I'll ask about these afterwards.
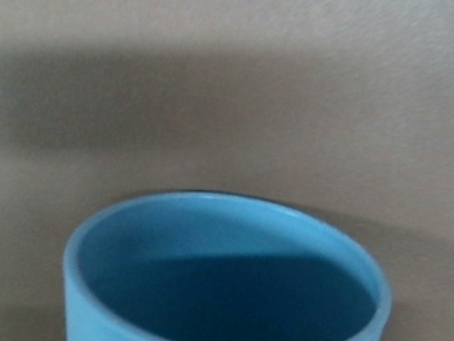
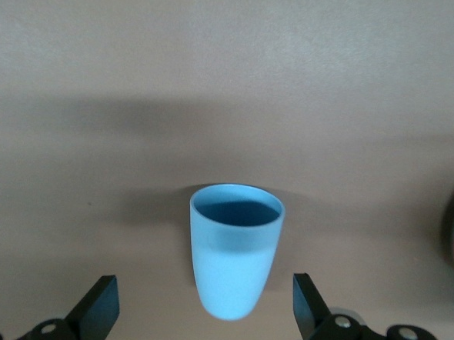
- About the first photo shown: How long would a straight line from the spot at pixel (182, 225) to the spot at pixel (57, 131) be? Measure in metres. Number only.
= 0.046
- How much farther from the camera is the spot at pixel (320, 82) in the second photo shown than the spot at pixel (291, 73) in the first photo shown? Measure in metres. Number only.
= 0.105
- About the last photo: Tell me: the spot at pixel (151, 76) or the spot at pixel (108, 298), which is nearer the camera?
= spot at pixel (108, 298)
